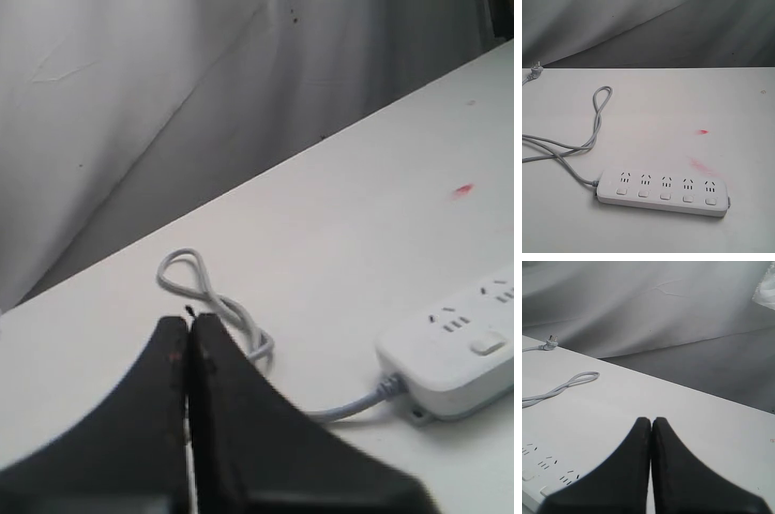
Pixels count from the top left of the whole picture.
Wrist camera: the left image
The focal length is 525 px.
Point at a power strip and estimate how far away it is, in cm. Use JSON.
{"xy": [475, 358], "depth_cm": 30.6}
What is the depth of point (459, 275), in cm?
42.3
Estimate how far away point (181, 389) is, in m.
0.088
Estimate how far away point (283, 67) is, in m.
1.130
